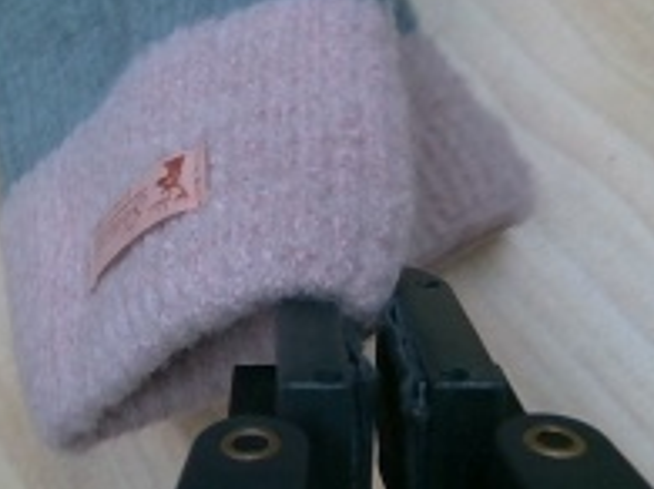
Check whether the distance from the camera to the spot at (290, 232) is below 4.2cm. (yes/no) No
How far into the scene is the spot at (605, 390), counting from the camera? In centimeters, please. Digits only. 16
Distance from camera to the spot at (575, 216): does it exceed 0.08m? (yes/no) Yes
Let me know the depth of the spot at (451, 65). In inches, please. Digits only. 7
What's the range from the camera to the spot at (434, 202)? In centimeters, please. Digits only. 17
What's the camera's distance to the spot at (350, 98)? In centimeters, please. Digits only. 11
